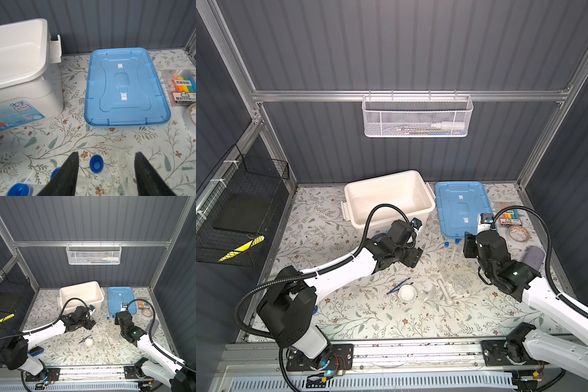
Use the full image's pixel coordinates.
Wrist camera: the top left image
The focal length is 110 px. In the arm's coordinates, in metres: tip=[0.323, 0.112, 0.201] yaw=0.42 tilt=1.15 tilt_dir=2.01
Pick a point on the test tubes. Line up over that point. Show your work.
Test tubes: pixel (96, 163)
Where the gripper would land: (109, 177)
Gap right in the picture ≈ -0.012 m
Gap up in the picture ≈ 0.000 m
Picture right, in the arm's axes = (cos(yaw), sin(yaw)) = (cos(0.42), sin(0.42)) = (0.913, 0.408)
Picture up, in the arm's axes = (-sin(yaw), cos(yaw)) = (-0.408, 0.913)
Move = gap right × picture right + gap up × picture up = -0.012 × (0.913, 0.408) + 0.000 × (-0.408, 0.913) = (-0.011, -0.005) m
New position = tip + move = (0.323, 0.112) + (-0.011, -0.005) = (0.312, 0.107) m
Length of the move = √((-0.011)² + (-0.005)²) = 0.012 m
Lined up already (within 0.02 m)? 0.012 < 0.02, so yes
